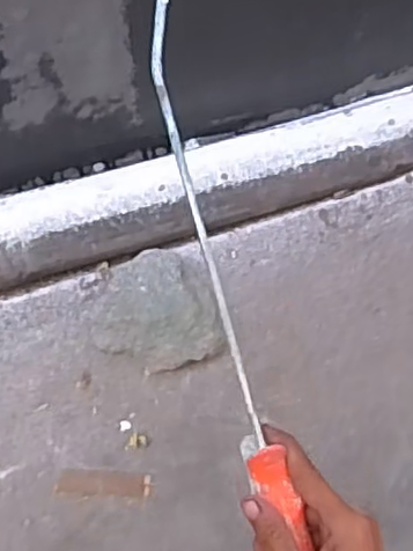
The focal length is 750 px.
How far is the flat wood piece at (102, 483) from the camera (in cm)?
69.2
